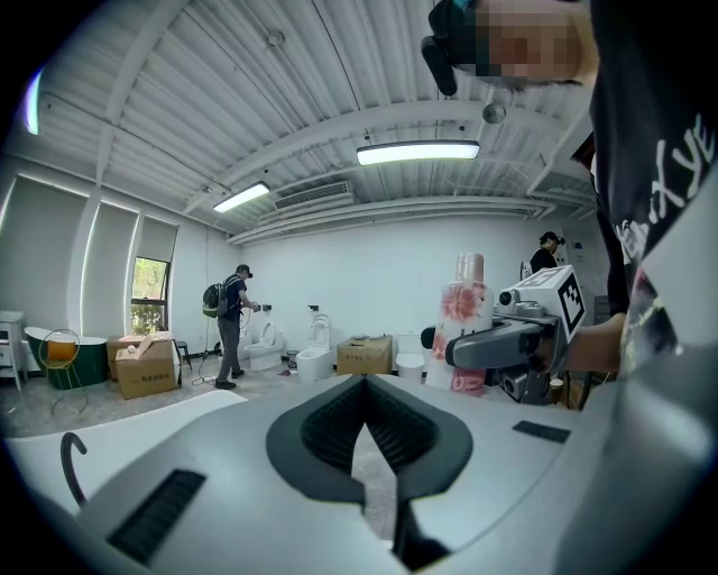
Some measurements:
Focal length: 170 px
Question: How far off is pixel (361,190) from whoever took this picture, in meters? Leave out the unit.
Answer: 2.47

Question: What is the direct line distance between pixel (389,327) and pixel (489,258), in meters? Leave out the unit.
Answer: 1.97

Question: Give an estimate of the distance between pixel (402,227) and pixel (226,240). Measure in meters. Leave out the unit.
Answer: 3.80

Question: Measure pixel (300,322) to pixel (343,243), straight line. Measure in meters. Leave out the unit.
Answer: 1.69

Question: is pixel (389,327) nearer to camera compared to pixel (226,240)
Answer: yes

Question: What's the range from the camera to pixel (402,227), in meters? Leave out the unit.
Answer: 2.69

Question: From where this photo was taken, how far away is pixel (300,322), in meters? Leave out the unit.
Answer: 3.06

